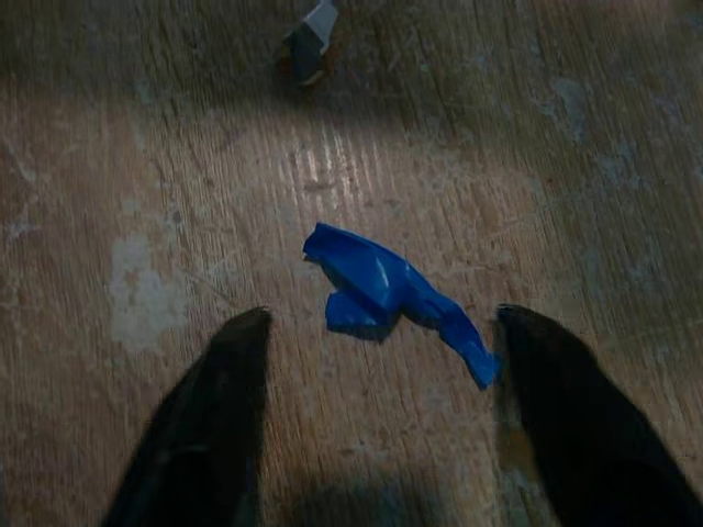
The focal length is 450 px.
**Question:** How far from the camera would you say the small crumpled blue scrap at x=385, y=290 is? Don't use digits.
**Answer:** Four inches.

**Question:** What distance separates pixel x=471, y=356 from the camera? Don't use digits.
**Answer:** Four inches.

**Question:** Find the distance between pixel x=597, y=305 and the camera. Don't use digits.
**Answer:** Four inches.

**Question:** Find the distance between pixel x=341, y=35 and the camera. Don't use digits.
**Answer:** Five inches.

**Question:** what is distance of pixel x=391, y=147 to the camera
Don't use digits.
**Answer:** Five inches.

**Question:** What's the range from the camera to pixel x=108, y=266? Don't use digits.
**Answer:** Four inches.

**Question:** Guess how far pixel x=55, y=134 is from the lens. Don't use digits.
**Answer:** Five inches.

